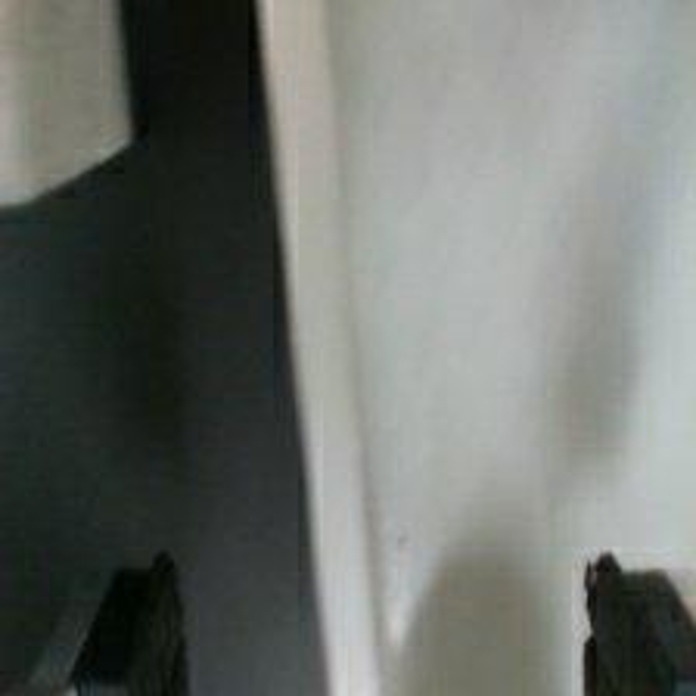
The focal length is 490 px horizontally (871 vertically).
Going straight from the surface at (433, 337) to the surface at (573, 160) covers 3 centimeters.
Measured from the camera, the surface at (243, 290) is 9 centimeters away.
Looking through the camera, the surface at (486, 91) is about 9 centimeters away.
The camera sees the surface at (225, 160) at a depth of 9 centimeters.
